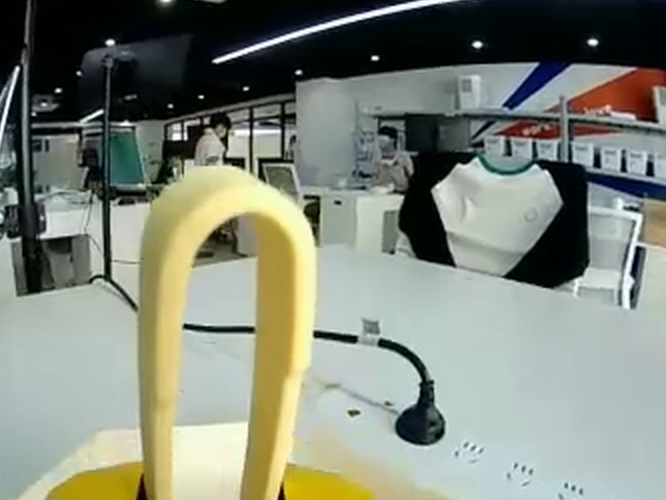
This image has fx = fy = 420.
The distance from the camera to the point at x=107, y=419 is 9.9in.
From the lens, the point at x=535, y=107 is about 175.7in away.
Seen from the camera, the point at x=73, y=313 lies at a depth of 17.8in.
